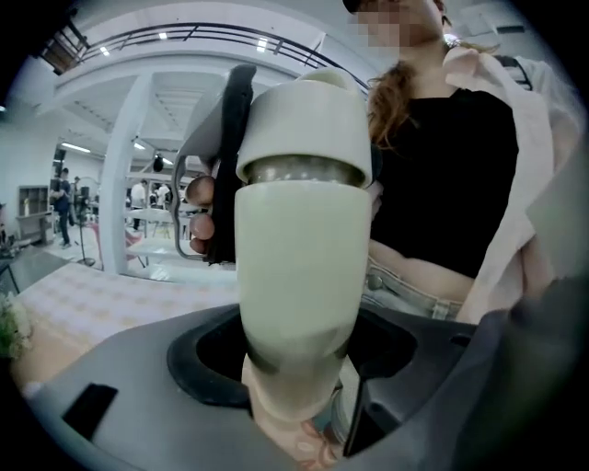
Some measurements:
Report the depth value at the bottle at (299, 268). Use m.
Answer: approx. 0.046 m
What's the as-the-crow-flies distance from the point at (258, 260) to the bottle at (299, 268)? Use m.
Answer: approx. 0.015 m
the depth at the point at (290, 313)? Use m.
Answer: approx. 0.049 m
